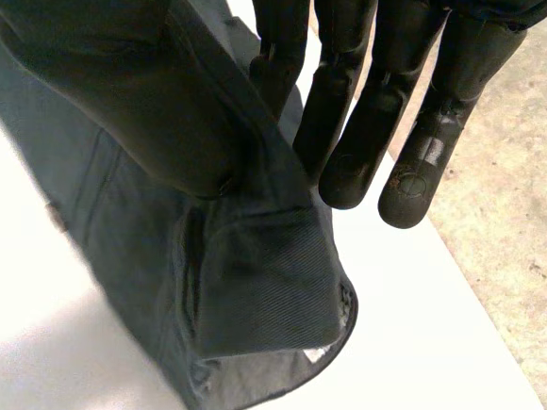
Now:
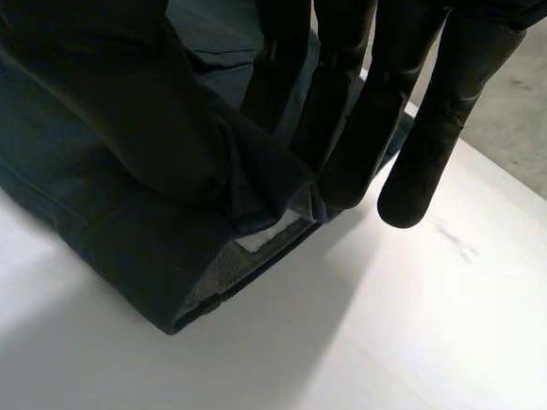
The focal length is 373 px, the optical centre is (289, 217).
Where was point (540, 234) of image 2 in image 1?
out of view
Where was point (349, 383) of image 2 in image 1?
out of view
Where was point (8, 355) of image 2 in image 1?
out of view
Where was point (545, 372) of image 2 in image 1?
out of view
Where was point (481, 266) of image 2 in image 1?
out of view
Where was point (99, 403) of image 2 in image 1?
out of view
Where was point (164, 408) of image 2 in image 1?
out of view
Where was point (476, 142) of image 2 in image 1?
[482, 297]
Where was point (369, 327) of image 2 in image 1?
out of view
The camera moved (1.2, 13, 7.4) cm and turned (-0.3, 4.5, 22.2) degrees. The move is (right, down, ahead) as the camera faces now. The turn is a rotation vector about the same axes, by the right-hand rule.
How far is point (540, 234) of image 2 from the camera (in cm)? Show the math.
Match in image 1: out of view, so can't triangulate
Estimated depth ≈ 41.8 cm
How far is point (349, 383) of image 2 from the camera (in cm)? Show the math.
Match in image 1: out of view, so can't triangulate
Estimated depth ≈ 14.1 cm
